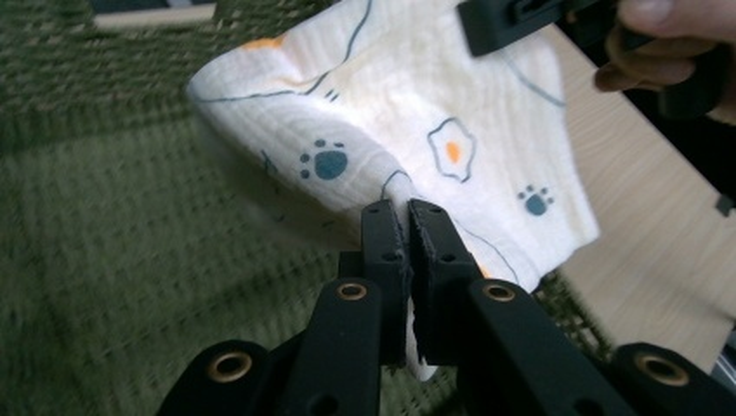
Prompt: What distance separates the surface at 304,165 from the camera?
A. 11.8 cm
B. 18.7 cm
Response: A.

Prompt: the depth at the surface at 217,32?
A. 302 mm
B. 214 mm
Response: A.

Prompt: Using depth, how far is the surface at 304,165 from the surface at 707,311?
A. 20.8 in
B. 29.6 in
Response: A.

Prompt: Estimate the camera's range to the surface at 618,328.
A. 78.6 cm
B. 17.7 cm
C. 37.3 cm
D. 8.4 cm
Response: C.

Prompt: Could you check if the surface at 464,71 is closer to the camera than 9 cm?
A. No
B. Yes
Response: A.

